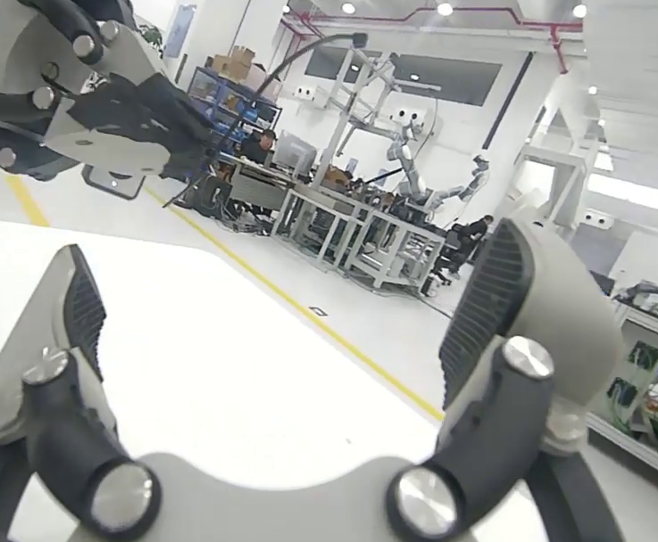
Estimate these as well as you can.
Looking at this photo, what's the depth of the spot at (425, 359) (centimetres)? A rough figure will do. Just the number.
302

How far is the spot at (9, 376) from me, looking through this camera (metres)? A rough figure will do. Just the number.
0.07

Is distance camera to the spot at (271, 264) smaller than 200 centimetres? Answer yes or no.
No.

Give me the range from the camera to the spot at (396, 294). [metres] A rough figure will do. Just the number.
4.43

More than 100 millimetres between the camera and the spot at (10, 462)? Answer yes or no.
No.

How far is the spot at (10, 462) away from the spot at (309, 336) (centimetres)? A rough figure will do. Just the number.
61

